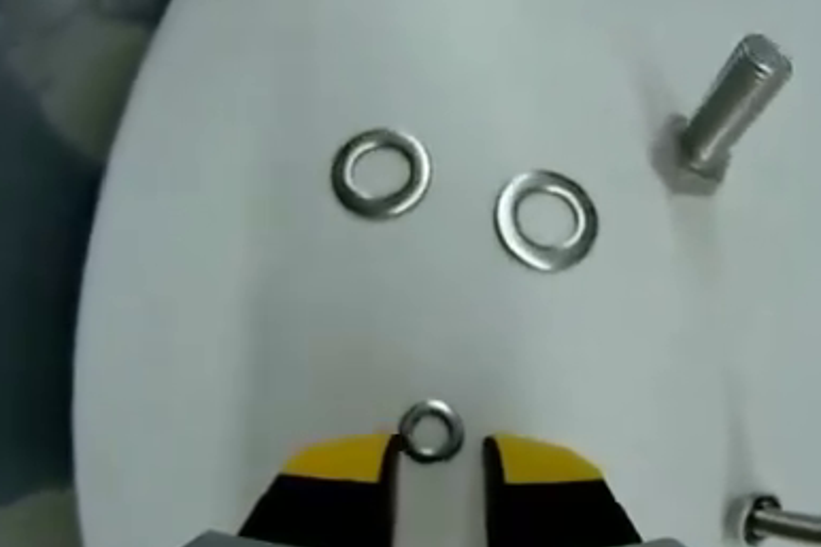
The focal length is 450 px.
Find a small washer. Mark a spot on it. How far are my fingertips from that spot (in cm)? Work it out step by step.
Where the fingertips would meet: pixel (440, 444), depth ≈ 12.5 cm
Small washer: pixel (375, 207), depth ≈ 15.2 cm
Ahead = object depth - fingertip depth = 15.2 - 12.5 = 2.7 cm
Right of the fingertips ≈ -2.2 cm
Down from the fingertips ≈ -7.2 cm
Total distance = √(ahead² + right² + down²) = √(2.7² + (-2.2)² + (-7.2)²) = 8.0 cm
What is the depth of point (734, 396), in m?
0.122
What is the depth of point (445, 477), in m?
0.119
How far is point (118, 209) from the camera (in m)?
0.157
